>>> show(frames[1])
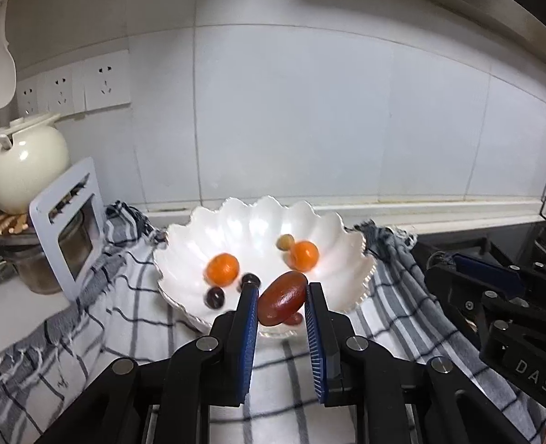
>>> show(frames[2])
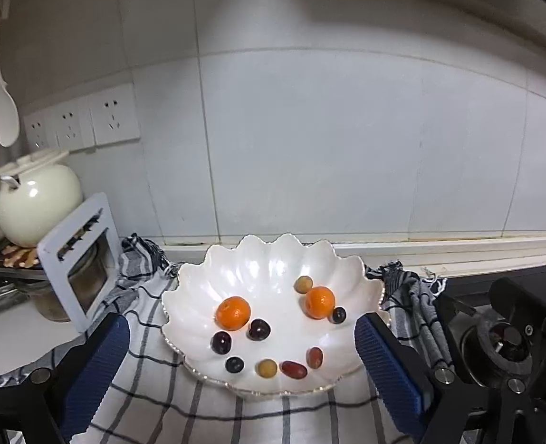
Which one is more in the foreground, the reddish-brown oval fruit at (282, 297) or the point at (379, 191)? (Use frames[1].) the reddish-brown oval fruit at (282, 297)
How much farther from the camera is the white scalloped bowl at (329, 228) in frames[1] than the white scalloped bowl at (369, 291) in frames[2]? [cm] 6.6 cm
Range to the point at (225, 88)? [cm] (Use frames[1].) 39.6 cm
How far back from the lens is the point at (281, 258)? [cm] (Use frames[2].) 46.7 cm
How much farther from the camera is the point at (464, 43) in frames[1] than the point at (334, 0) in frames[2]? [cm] 5.3 cm
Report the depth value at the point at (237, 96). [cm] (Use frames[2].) 39.0 cm
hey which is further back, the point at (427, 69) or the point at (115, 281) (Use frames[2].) the point at (115, 281)
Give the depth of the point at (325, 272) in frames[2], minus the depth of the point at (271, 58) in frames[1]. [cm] 6.6 cm
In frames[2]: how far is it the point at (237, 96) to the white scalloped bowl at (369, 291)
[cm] 32.6 cm
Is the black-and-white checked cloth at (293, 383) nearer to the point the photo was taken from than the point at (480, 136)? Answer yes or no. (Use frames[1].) yes
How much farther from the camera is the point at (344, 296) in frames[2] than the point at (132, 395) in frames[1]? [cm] 35.5 cm
